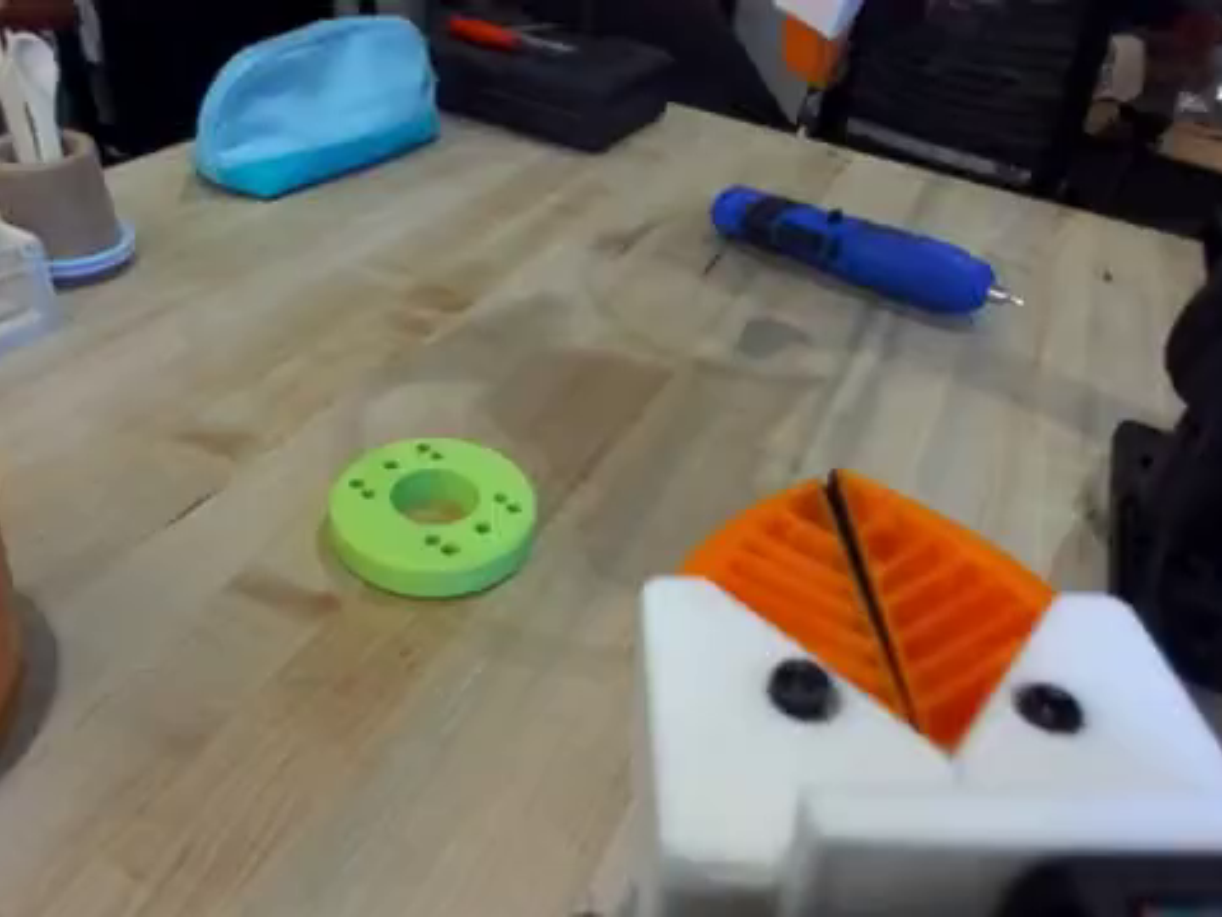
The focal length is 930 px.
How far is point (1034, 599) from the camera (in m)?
0.133
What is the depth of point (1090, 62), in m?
1.522
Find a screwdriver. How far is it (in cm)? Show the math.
Location: (922, 271)
Endpoints: (714, 202), (1023, 305)
Span in the image = √((1023 − 714)² + (305 − 202)²) = 326 px
True span ≈ 23.9 cm
Distance = focal length × true span ÷ span in the image = 930 × 23.9 ÷ 326 = 68.2 cm
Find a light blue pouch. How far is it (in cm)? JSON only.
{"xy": [316, 103], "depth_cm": 68.2}
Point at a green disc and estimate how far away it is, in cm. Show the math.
Location: (431, 500)
Endpoints: (329, 518), (533, 518)
Span in the image = 533 − 329 = 204 px
True span ≈ 8.4 cm
Distance = focal length × true span ÷ span in the image = 930 × 8.4 ÷ 204 = 38.3 cm
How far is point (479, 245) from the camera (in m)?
0.645
